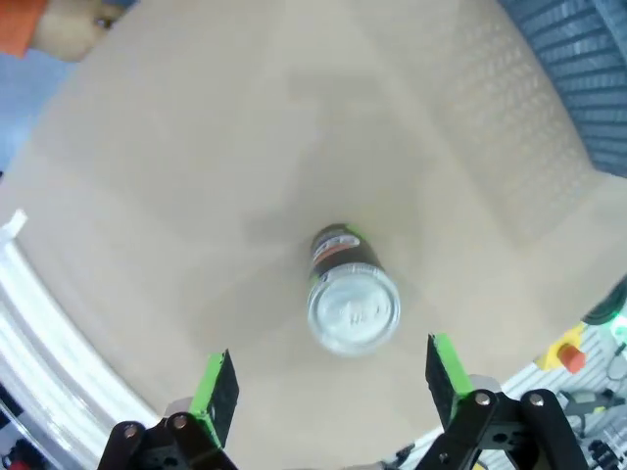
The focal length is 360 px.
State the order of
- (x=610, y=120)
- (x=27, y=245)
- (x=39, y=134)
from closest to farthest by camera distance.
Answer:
(x=610, y=120)
(x=39, y=134)
(x=27, y=245)

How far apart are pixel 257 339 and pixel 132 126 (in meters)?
0.247

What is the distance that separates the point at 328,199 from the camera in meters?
0.319

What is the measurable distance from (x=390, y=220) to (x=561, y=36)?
0.234 m

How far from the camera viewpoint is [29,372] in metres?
0.373

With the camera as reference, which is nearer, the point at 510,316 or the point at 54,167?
the point at 54,167

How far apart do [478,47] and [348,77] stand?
132 millimetres

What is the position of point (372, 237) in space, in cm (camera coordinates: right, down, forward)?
(5.5, -0.3, 32.8)

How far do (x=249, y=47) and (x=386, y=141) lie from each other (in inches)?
5.86

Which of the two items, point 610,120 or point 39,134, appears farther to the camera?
point 39,134

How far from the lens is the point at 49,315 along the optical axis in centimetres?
34.6

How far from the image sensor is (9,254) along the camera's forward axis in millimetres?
326

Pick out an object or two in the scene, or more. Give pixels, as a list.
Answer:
- can (353,303)

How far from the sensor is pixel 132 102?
29.1 centimetres

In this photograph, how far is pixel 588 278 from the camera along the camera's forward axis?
34.3 cm

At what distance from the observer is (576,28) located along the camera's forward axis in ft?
0.605

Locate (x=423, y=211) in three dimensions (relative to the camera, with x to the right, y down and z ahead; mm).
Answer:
(103, -27, 322)

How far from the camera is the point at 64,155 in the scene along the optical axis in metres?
0.303
